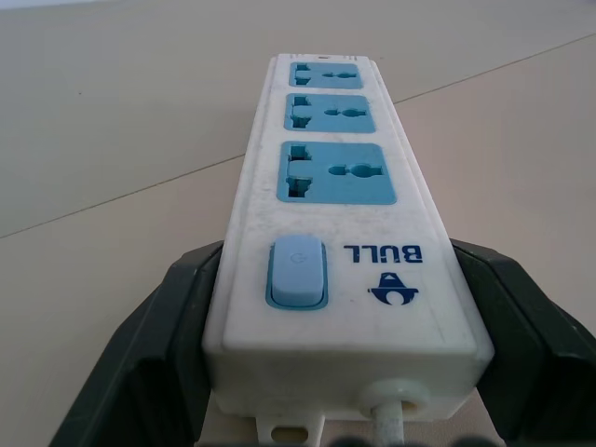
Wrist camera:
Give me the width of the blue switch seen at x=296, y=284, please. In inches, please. 0.4 inches.
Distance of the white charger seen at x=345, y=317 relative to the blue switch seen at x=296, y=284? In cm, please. 1.1 centimeters.
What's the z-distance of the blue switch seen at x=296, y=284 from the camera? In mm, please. 72 millimeters.
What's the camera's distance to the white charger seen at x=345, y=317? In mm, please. 70 millimeters.
